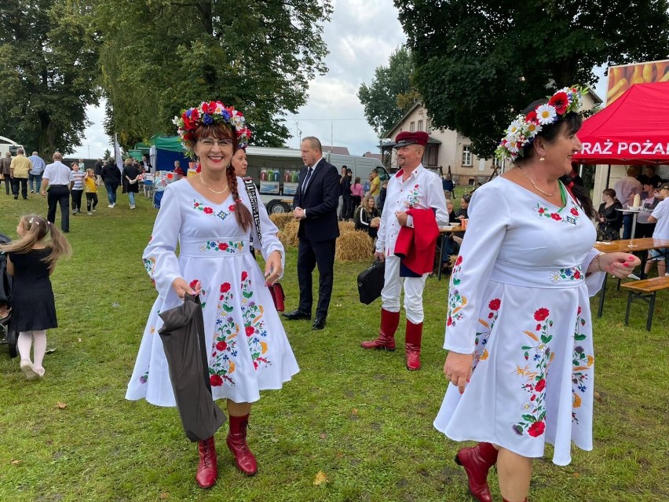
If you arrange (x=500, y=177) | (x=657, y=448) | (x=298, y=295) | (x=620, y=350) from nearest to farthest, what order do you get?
(x=500, y=177) → (x=657, y=448) → (x=620, y=350) → (x=298, y=295)

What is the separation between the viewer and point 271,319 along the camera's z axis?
9.01 ft

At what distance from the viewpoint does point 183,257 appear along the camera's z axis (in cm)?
265

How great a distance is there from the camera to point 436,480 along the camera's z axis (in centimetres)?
279

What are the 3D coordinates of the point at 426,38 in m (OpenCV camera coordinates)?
(3.80, -8.77, 19.61)

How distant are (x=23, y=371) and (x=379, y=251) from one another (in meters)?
3.31

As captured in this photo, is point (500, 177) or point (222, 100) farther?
point (222, 100)

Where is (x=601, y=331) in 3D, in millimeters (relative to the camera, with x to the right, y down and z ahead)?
(3130, 950, 5586)

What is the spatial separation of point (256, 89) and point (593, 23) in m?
12.8

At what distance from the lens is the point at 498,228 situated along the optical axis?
6.31 ft

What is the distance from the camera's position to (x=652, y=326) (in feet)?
19.1

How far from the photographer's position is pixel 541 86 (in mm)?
18656

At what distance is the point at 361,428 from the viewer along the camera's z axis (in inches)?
132

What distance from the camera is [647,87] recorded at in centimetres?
828

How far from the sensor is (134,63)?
18438mm

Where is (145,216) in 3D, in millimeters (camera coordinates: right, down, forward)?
(-6488, -1187, 16344)

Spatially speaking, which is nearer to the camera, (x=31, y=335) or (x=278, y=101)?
(x=31, y=335)

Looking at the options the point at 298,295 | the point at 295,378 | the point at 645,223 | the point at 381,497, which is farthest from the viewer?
the point at 645,223

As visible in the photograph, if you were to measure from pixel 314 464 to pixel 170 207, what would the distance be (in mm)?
1771

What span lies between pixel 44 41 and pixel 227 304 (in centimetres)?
4250

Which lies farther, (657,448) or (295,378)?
(295,378)

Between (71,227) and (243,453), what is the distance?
1237cm

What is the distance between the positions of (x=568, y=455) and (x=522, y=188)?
3.81ft
